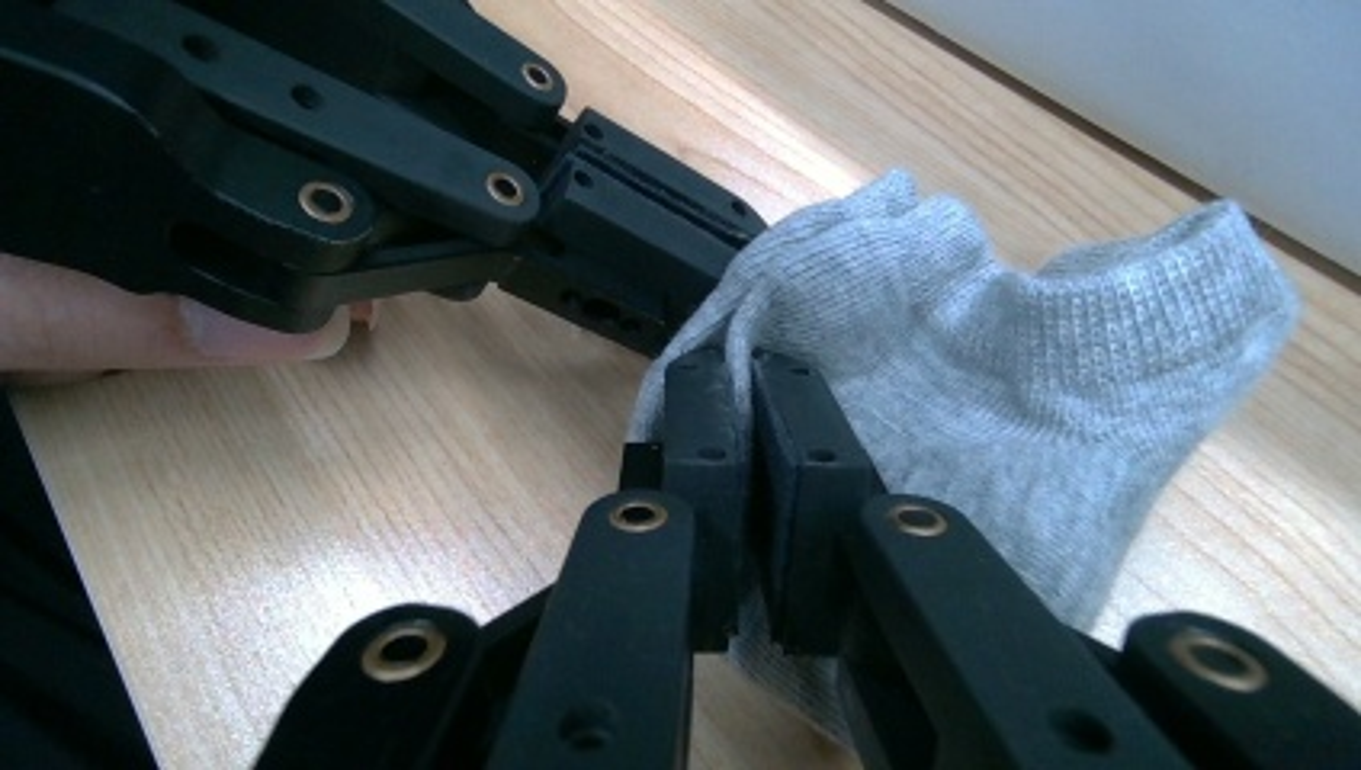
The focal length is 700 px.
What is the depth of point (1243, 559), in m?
0.111
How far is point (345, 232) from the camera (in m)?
0.071
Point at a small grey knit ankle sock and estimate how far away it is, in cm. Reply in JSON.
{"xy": [980, 344], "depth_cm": 8.7}
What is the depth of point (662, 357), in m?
0.096
